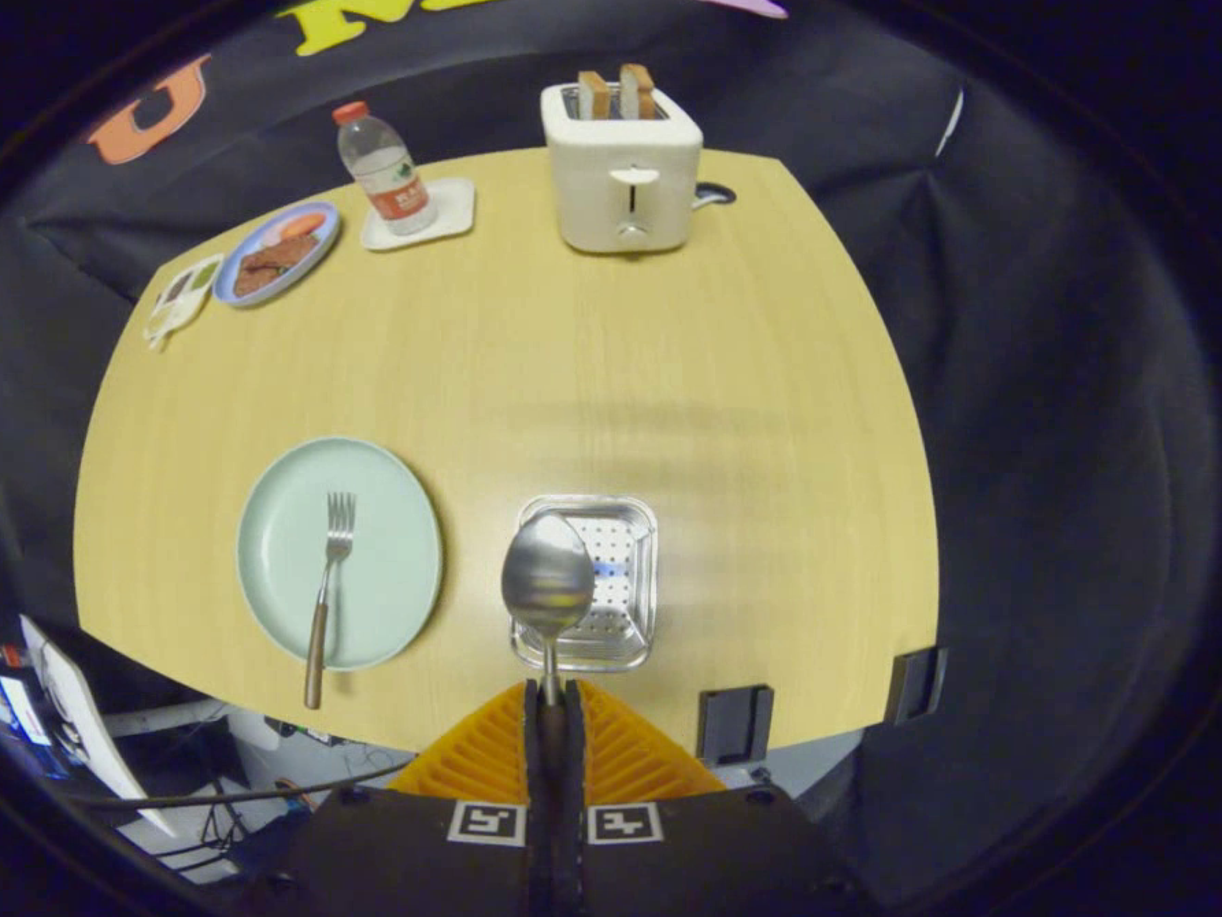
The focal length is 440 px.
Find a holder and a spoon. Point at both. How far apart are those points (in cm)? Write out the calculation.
Holder: pixel (619, 572), depth ≈ 30.8 cm
Spoon: pixel (548, 583), depth ≈ 16.4 cm
Difference across the image ≈ 5.2 cm
Depth difference = 30.8 − 16.4 = 14.4 cm
Total distance = √(difference across the image² + depth difference²) = √(5.2² + 14.4²) = 15.3 cm
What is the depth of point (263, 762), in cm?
91.6
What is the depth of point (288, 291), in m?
0.402
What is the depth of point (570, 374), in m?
0.354
